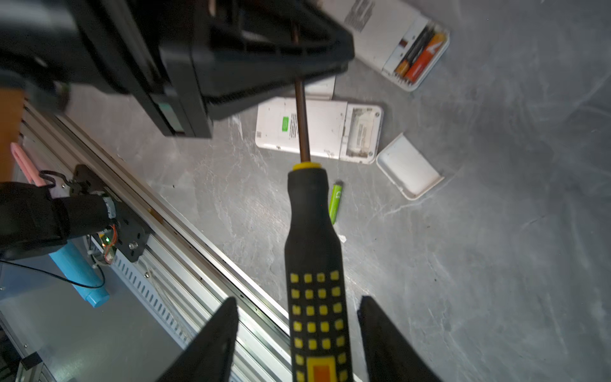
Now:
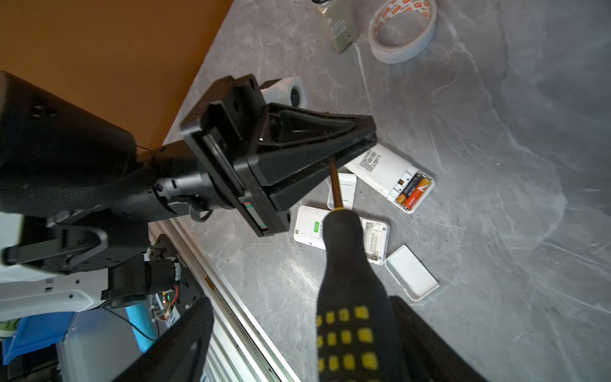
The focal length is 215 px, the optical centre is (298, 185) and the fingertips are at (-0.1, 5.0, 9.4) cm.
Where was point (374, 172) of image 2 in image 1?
[365, 32]
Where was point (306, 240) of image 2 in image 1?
[273, 143]
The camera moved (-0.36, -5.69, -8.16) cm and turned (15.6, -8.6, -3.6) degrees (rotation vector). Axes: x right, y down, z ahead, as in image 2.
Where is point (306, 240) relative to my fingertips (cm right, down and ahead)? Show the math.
Match in image 1: (273, 143)
Lens distortion: small, but non-square pixels can throw off triangulation
Depth: about 33.4 cm
Right of the camera: about 1.3 cm
Down from the camera: about 8.0 cm
From the fingertips = (right, down, depth) - fingertips = (1.3, 8.0, 33.4) - (-0.1, 5.0, 9.4) = (1.4, 3.0, 24.0) cm
Would closing now pinch that exact spot? no
